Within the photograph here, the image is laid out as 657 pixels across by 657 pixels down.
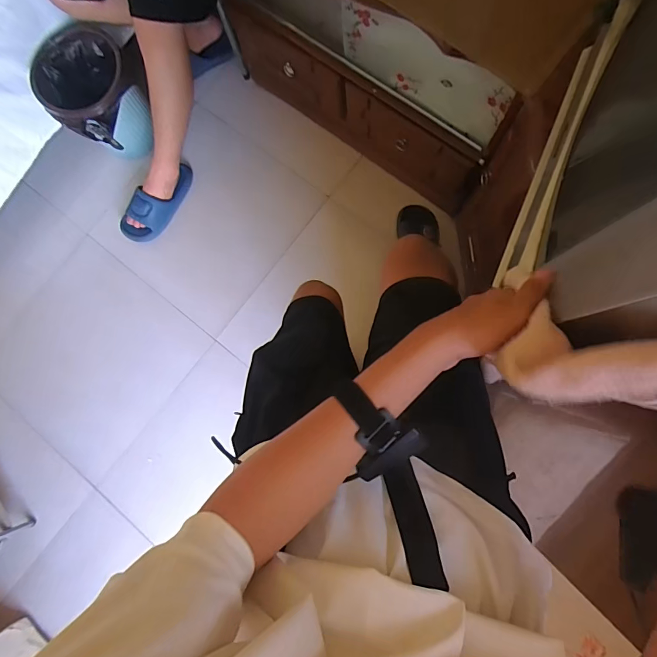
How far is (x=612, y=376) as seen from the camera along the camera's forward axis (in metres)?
0.25

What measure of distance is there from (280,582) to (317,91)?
1232 millimetres

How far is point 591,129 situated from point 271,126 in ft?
4.49

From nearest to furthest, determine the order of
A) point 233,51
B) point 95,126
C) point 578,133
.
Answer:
point 578,133 < point 95,126 < point 233,51

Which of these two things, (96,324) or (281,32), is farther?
(96,324)

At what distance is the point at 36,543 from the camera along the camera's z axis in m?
1.32

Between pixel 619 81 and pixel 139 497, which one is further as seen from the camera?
pixel 139 497

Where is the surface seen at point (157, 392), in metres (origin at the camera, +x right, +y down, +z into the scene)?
(-0.672, 0.252, 1.549)

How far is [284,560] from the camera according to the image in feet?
1.11

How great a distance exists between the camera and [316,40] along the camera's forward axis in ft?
3.31

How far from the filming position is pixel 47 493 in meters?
1.37

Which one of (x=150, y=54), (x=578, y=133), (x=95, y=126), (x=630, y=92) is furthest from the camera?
(x=95, y=126)

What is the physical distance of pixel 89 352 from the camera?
1547mm

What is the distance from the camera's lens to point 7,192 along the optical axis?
132.7cm

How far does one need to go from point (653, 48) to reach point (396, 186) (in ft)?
2.98

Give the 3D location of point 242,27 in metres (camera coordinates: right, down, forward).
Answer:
(-0.249, -0.865, 1.133)

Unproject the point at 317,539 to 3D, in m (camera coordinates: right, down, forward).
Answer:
(-0.010, 0.190, 0.355)

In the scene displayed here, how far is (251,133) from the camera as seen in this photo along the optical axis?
1.55 metres

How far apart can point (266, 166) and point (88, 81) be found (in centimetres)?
65.7

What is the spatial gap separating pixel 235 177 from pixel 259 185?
130 mm

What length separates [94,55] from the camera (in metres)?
1.22

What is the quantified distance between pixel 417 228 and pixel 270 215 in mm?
951

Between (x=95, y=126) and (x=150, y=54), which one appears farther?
(x=95, y=126)
